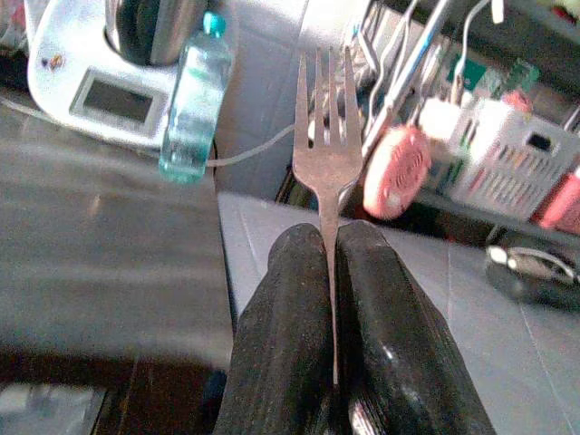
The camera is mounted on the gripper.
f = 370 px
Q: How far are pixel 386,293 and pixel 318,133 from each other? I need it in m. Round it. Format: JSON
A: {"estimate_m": 0.07}
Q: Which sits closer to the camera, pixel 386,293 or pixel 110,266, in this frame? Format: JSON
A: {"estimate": "pixel 386,293"}
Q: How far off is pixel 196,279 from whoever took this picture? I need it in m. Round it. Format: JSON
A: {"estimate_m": 0.33}
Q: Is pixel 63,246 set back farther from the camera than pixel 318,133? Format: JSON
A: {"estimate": true}
